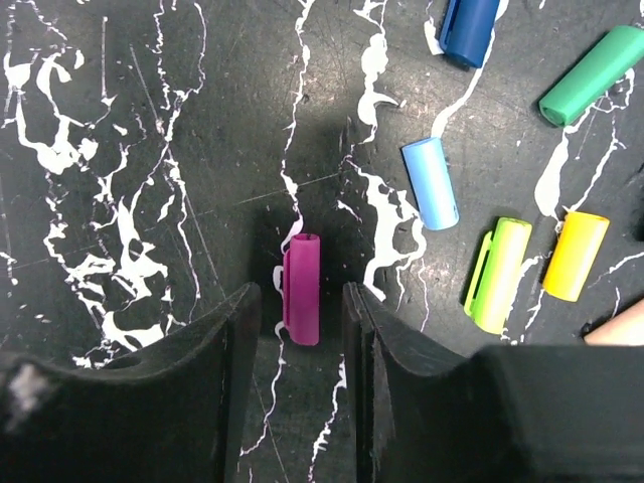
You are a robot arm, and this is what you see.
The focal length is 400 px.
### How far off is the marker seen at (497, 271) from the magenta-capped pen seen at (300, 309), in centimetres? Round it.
Roughly 7 cm in a straight line.

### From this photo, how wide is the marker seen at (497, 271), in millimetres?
Looks like 15 mm.

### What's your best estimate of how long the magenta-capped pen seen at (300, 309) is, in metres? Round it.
Probably 0.04 m.

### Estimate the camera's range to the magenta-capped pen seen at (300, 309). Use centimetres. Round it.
15 cm from the camera.

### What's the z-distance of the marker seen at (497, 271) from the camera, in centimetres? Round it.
14 cm from the camera.

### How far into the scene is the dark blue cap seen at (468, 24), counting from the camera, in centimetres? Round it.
The dark blue cap seen at (468, 24) sits about 12 cm away.

